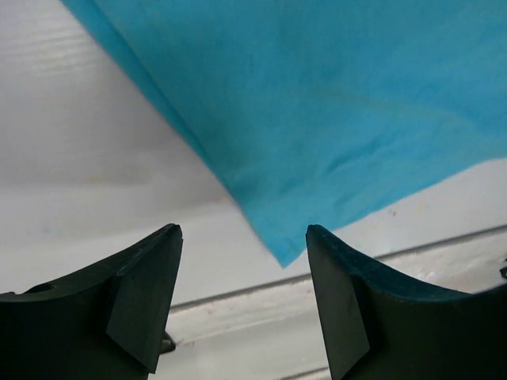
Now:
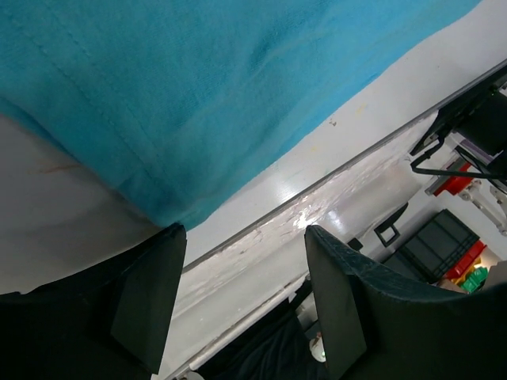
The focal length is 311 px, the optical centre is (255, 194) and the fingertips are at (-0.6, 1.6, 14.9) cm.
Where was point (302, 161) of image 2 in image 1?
[364, 235]
